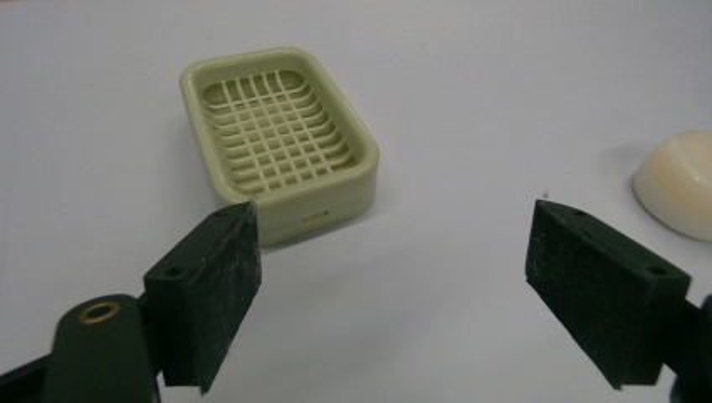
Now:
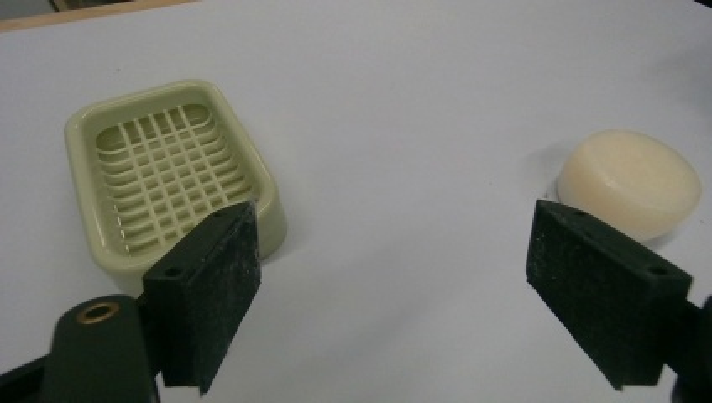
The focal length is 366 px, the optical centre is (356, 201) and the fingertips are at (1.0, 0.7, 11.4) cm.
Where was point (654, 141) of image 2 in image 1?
out of view
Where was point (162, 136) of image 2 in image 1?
[260, 97]
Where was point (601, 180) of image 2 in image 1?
[690, 175]
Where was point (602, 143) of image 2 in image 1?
[689, 141]
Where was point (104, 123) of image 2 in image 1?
[211, 79]
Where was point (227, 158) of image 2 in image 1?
[323, 122]
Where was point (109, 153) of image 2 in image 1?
[214, 107]
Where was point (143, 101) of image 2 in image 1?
[245, 63]
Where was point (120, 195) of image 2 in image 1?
[226, 145]
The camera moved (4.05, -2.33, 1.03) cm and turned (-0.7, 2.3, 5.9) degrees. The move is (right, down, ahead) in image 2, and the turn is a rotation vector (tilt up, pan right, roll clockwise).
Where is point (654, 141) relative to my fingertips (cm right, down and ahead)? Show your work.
In image 1: out of view, so can't triangulate
Depth ≈ 21.2 cm
Right of the camera ≈ 17.5 cm
Down from the camera ≈ -3.5 cm
Offset = (right, down, depth) − fingertips = (17.5, -3.5, 21.2) − (1.0, 0.7, 11.4) = (16.5, -4.2, 9.8) cm
Between the fingers? no
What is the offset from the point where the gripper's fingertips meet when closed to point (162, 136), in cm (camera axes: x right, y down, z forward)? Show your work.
In image 1: (260, 97)
Lens distortion: small
Corrected for the turn = (260, 97) rotated by (0.7, -2.3, -5.9) degrees = (233, 102)
Parallax in x = 233 − 162 = 71 px
Pixels from centre = 233 − 356 = -123 px
Depth = (focal length × move right − pixels from centre × move ahead) / parallax = (366 × 4.05 − (-123) × 1.03) / 71 = (1482.3 − (-126.69)) / 71 = 1608.99 / 71 = 22.7 cm
Right of the camera ≈ -12.2 cm
Down from the camera ≈ -4.1 cm
Offset = (right, down, depth) − fingertips = (-12.2, -4.1, 22.7) − (1.0, 0.7, 11.4) = (-13.2, -4.8, 11.3) cm
Between the fingers? no
